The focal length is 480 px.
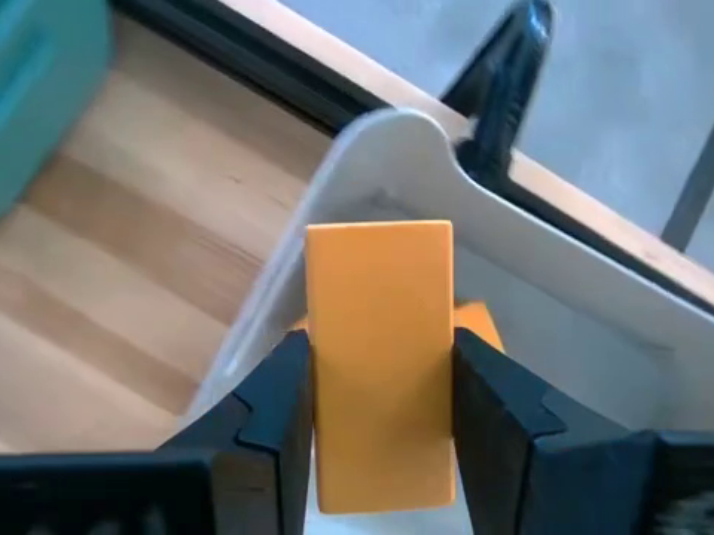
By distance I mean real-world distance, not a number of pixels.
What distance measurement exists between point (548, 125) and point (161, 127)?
47.31 inches

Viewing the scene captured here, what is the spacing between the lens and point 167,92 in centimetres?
21.6

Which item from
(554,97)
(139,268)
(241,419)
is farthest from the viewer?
(554,97)

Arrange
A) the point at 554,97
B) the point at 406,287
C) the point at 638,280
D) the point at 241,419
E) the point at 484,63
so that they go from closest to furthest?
the point at 241,419
the point at 406,287
the point at 638,280
the point at 484,63
the point at 554,97

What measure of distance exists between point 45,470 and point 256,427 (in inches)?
1.25

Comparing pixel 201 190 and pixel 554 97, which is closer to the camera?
pixel 201 190

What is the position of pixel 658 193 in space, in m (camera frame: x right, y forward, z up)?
(0.762, 1.267, 0.187)

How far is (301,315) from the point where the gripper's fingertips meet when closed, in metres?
0.12

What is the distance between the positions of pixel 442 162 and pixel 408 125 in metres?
0.02

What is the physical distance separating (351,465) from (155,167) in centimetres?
17.2

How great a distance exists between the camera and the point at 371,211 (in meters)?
0.22

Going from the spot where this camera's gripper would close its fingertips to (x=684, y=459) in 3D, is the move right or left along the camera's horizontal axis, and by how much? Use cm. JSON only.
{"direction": "right", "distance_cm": 2.1}

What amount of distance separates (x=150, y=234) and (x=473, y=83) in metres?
0.18

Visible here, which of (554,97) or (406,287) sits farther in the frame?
(554,97)

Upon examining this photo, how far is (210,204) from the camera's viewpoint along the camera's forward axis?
0.21 m

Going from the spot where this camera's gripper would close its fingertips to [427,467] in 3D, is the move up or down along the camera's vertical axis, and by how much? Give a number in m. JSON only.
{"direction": "down", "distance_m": 0.020}

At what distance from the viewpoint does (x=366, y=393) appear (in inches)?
3.68

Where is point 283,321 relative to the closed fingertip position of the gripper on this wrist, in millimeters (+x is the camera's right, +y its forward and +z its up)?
(-37, 105, -5)

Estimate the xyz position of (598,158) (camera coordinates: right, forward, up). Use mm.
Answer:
(606, 1250, 275)

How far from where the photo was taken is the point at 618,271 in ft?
0.60

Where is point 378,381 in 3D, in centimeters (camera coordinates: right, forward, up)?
(0.4, 9.4, -2.2)

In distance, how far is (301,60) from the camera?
0.21m

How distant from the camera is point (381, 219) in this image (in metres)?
0.23

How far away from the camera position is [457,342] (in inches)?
3.78

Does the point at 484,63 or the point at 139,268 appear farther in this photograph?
the point at 484,63

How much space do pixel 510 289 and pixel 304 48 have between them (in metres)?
0.15

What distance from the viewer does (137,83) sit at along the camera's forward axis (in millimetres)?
214
